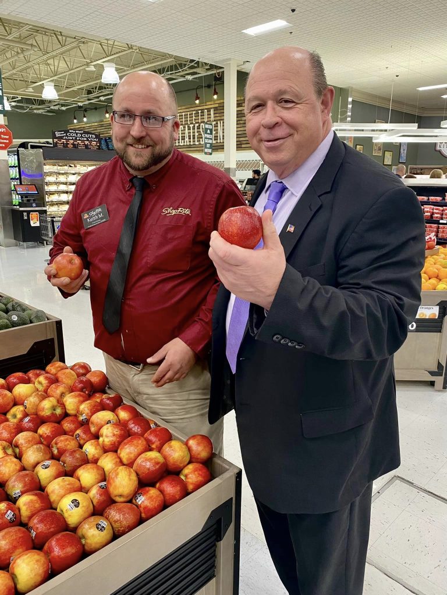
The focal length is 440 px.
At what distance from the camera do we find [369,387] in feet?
4.14

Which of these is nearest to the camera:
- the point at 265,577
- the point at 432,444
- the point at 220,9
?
the point at 265,577

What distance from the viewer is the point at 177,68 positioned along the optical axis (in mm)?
15039

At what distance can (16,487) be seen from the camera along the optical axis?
1235 millimetres

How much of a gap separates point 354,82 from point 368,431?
47.8 feet

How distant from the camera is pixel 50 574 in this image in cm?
103

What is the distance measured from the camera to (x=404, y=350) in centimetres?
388

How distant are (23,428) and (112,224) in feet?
2.93

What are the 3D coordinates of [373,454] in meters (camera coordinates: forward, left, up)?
(1.38, -0.48, -0.50)

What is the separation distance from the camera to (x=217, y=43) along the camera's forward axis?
9758 millimetres

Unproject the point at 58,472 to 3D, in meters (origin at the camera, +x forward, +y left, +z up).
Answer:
(1.30, 0.49, -0.52)

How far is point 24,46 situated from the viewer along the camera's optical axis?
12062 mm

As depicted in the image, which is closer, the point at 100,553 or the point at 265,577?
the point at 100,553

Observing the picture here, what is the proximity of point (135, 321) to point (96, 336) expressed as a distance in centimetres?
30

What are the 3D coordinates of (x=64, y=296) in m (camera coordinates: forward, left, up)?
(2.19, 0.80, 0.01)

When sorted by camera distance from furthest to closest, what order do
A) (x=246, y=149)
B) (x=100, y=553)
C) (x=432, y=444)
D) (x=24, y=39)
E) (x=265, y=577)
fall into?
(x=246, y=149), (x=24, y=39), (x=432, y=444), (x=265, y=577), (x=100, y=553)

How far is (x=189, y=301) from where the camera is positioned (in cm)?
189

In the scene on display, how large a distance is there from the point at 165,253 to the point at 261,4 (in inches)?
293

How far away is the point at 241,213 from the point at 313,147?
418 millimetres

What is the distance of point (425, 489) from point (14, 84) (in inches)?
861

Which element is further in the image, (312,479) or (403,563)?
(403,563)

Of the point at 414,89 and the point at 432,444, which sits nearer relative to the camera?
the point at 432,444

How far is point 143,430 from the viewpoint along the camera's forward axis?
1.48m
